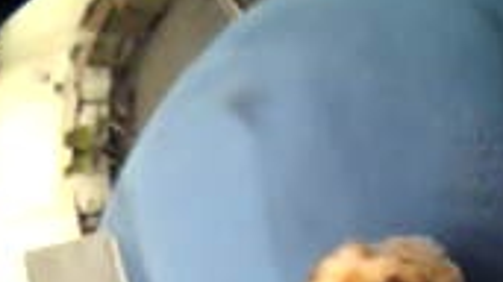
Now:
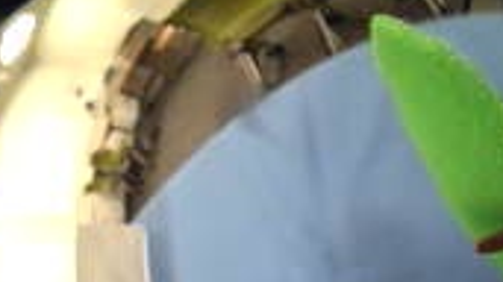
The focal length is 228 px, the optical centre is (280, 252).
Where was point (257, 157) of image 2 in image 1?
[344, 164]
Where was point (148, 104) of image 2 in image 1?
[121, 69]
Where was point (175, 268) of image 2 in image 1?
out of view
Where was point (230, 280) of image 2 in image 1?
out of view
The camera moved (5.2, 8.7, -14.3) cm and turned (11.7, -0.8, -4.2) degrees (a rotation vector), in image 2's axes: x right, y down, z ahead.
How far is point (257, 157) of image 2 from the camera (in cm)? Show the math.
Match in image 1: (344, 164)
Lens distortion: too large to triangulate
Estimated depth ≈ 23.1 cm
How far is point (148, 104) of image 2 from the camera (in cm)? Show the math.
Match in image 1: (121, 69)
Lens distortion: too large to triangulate
Estimated depth ≈ 250.7 cm
